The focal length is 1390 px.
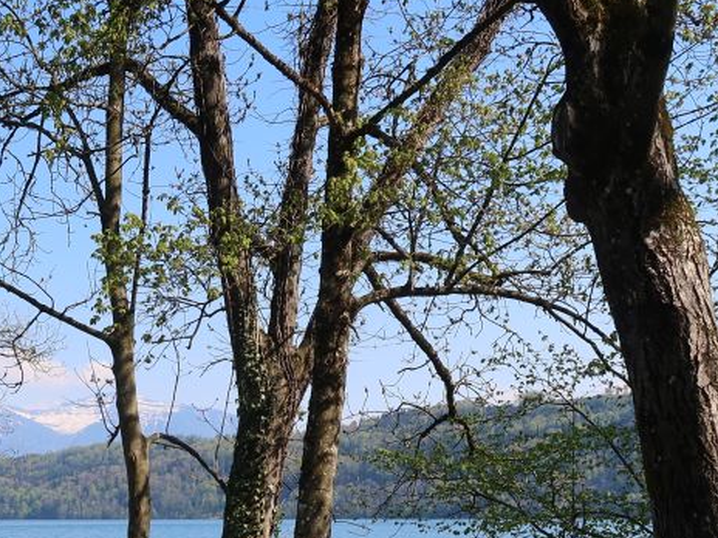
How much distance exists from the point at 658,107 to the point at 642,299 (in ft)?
2.59

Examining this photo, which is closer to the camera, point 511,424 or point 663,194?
point 663,194

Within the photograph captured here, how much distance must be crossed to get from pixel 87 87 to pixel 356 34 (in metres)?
3.55

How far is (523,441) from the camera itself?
52.0ft

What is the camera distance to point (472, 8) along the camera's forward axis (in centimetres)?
1385

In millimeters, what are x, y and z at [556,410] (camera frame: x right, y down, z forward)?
(2246, 1633, 16203)

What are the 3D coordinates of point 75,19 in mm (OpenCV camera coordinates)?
(-2140, -1885, 10478)

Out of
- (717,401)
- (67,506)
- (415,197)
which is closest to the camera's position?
(717,401)

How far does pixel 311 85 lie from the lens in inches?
491

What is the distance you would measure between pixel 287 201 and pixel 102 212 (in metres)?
4.13

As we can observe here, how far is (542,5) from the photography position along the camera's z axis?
6.15 meters

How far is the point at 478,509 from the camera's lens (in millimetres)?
15453

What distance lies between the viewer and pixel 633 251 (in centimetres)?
597

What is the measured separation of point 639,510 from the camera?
49.9ft

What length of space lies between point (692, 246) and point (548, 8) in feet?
3.84

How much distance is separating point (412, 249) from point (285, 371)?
1.65 meters

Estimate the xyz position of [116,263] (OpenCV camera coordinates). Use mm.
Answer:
(-2112, -54, 12039)

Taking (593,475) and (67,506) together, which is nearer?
(593,475)

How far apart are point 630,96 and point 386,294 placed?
24.8ft

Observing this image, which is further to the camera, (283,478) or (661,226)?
(283,478)

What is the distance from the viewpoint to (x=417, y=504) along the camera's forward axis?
1559cm

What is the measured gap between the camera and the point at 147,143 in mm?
16802

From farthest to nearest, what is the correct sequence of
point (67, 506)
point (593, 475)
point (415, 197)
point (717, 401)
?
point (67, 506) > point (593, 475) > point (415, 197) > point (717, 401)
